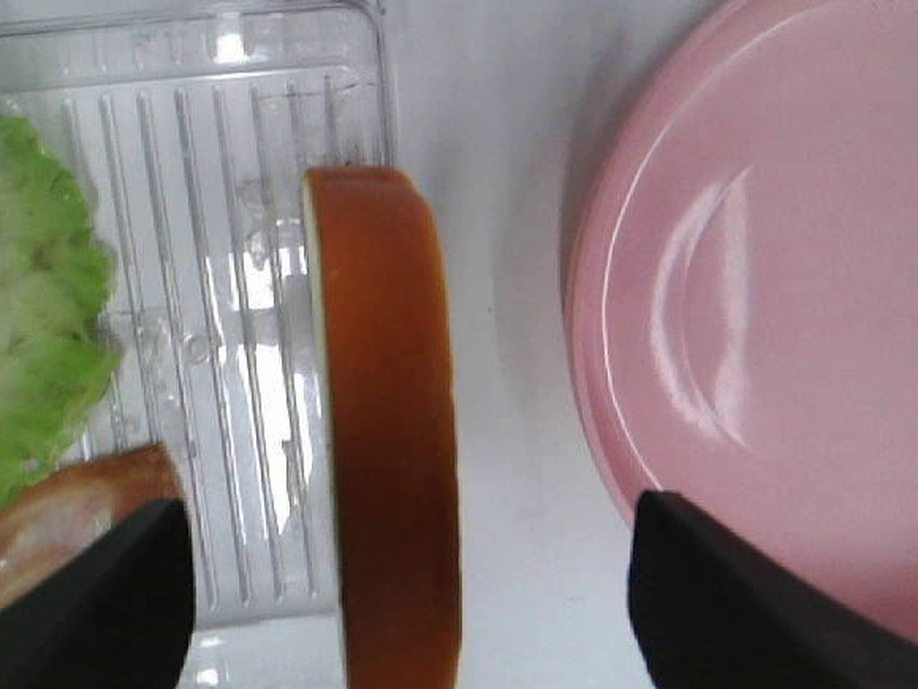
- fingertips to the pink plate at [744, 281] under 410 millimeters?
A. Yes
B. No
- A.
